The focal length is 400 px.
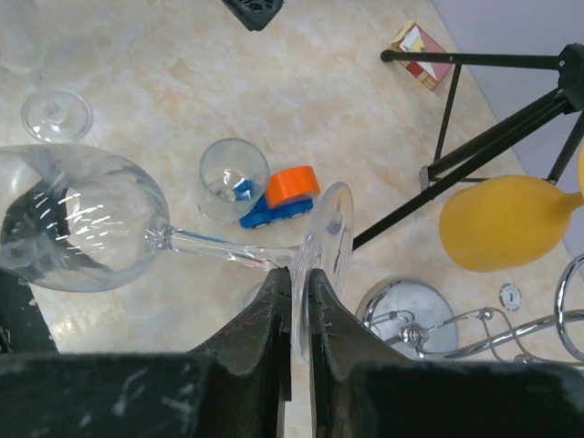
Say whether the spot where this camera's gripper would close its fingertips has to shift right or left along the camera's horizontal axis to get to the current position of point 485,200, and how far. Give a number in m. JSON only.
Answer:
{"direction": "right", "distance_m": 0.151}

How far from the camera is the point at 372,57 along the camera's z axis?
608mm

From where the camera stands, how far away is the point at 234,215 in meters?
0.43

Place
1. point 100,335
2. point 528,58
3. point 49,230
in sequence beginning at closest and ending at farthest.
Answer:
1. point 49,230
2. point 528,58
3. point 100,335

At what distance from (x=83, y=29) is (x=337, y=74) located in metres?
0.34

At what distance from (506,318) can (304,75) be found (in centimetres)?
45.8

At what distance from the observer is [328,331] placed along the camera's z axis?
86mm

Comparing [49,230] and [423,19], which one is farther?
[423,19]

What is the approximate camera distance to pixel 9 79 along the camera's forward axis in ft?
1.49

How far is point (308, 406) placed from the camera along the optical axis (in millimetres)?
458

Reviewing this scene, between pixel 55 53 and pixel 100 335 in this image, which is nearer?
pixel 100 335

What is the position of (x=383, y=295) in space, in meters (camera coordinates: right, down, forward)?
(0.118, 0.098, 0.500)

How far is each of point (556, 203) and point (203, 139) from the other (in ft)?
1.27

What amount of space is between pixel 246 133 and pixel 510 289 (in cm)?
44.8

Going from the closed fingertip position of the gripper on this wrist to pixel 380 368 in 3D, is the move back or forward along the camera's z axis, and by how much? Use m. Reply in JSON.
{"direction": "back", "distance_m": 0.116}

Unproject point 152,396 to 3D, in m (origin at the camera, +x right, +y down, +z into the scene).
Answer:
(-0.011, 0.014, 0.032)

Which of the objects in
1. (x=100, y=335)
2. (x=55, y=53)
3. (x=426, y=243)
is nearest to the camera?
(x=100, y=335)

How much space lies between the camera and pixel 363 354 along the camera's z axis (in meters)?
0.07

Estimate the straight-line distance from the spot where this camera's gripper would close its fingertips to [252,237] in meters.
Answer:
0.34

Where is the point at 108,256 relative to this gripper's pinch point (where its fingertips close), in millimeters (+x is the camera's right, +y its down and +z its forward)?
(-78, -6, 15)

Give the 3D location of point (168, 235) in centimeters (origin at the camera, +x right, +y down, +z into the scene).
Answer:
(-5.4, 0.7, 17.5)

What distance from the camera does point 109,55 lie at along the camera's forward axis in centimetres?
49.3

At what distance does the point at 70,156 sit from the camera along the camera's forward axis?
0.17m

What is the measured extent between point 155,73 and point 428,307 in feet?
1.52

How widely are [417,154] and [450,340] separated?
0.27m

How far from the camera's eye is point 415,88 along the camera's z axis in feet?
2.02

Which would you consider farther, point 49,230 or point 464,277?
point 464,277
